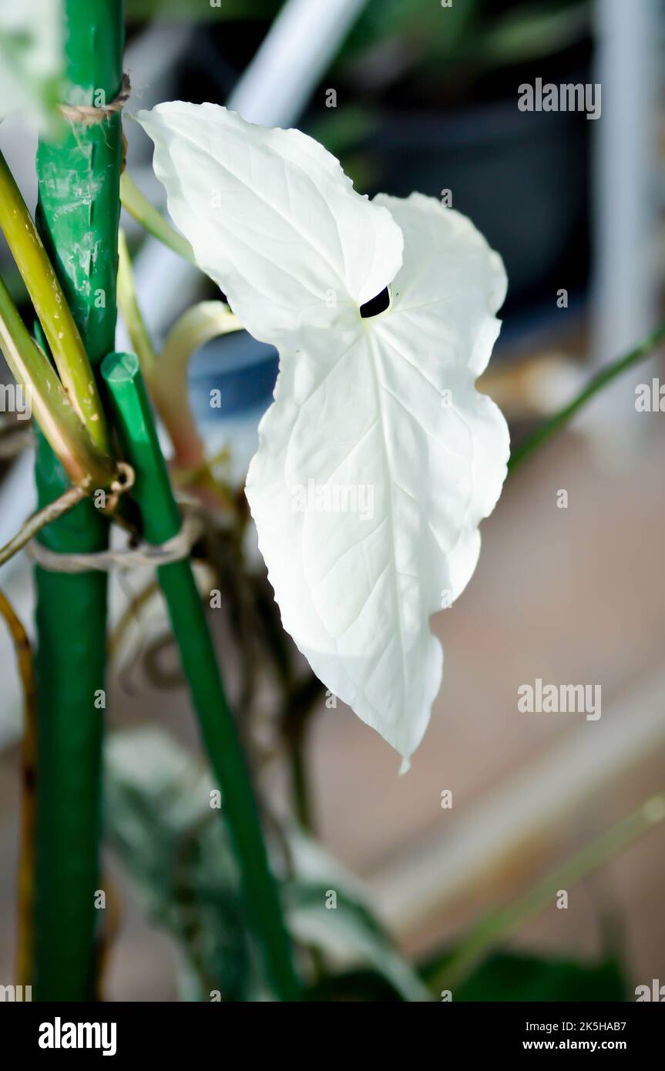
Please tell me the depth of the green bamboo stake at [198, 664] as seen from the camera. I need it in cm. 38.7
I'd like to know the width of the green bamboo stake at [198, 664]. I need it in cm. 0.8
